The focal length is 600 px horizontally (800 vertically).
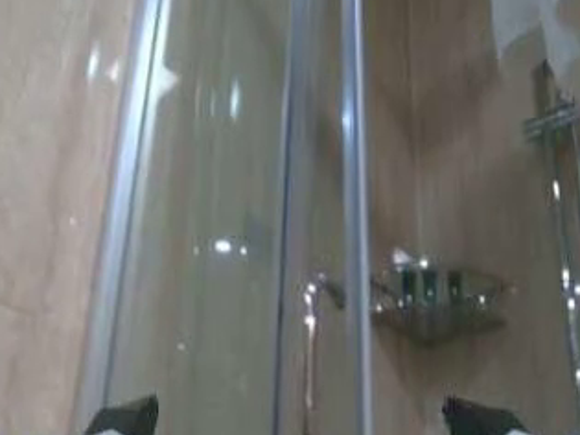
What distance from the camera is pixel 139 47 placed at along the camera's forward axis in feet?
3.432

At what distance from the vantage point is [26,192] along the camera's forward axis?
854 millimetres

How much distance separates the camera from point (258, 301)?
27.03 inches

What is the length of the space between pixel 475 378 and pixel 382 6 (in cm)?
82.2

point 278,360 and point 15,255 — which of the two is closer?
point 278,360

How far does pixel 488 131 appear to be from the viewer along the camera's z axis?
1.494 m

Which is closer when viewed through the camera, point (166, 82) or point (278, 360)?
point (278, 360)

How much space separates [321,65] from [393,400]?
32.48 inches

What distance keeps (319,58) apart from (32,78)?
18.60 inches

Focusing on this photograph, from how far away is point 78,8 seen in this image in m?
0.991

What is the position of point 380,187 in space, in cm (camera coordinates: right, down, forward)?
(22.3, -5.9, 151.6)

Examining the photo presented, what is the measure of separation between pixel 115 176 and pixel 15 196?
16.2cm

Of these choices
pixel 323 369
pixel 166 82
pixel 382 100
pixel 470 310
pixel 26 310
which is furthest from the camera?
pixel 382 100

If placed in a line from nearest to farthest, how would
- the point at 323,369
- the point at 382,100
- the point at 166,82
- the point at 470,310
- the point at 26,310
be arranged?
the point at 323,369, the point at 26,310, the point at 166,82, the point at 470,310, the point at 382,100

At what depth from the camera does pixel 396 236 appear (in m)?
1.519

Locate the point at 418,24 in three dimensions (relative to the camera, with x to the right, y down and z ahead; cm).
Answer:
(37.5, -42.5, 177.7)

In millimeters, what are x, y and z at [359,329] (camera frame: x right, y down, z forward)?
(65, 78, 572)

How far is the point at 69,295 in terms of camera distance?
33.99 inches

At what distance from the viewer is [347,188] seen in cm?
62.9

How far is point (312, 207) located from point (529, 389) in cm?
83.2

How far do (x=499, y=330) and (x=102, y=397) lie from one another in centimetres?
89.7

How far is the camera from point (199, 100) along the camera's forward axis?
3.425ft

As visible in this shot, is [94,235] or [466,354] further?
[466,354]
